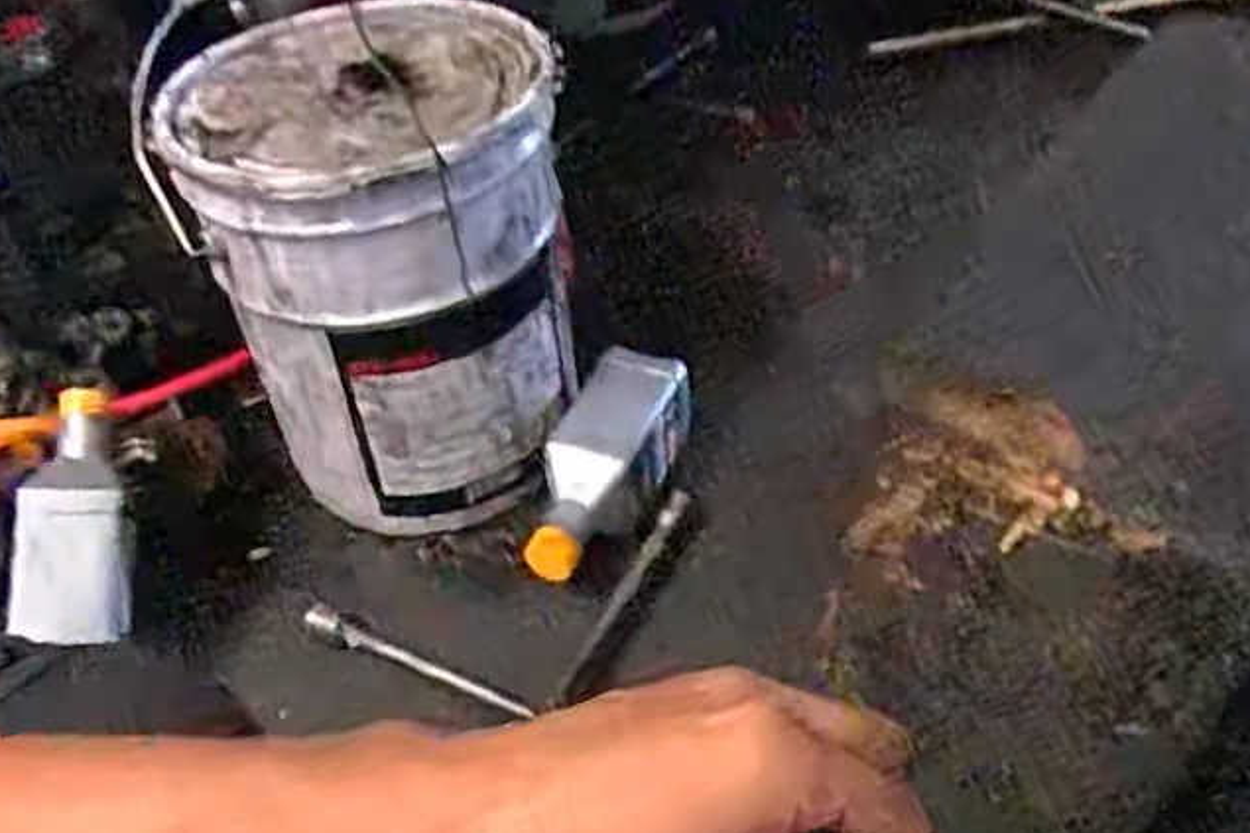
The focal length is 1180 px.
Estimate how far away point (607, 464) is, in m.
0.96
